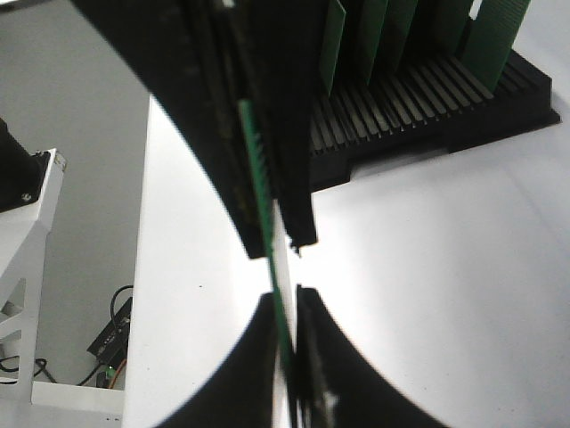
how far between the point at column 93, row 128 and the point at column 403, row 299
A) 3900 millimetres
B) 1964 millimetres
B
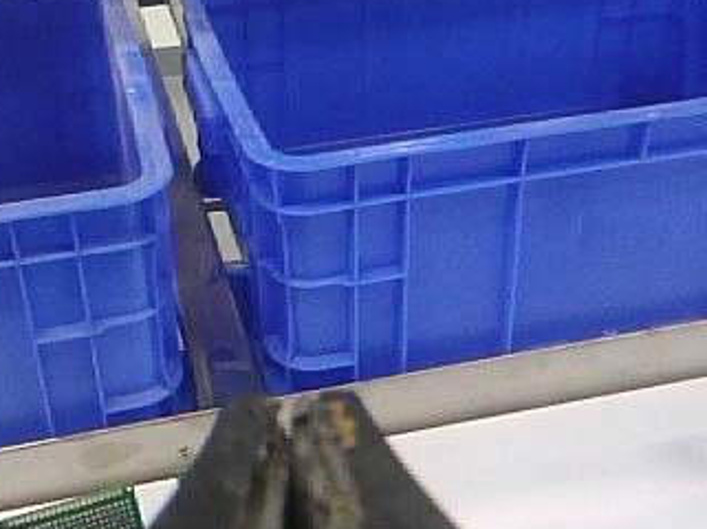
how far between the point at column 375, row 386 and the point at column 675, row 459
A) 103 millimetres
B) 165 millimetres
B
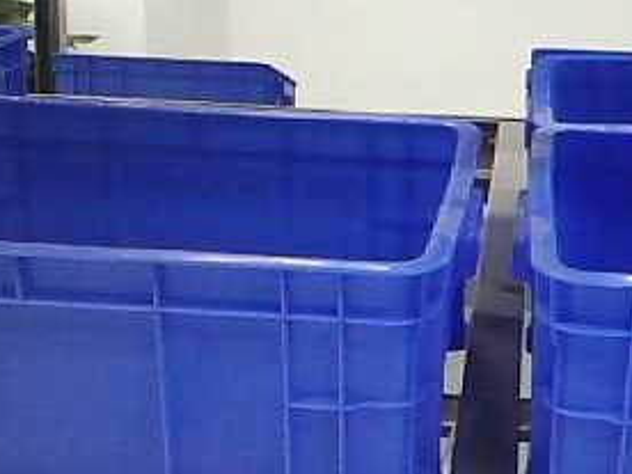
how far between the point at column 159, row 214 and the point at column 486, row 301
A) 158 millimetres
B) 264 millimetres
B
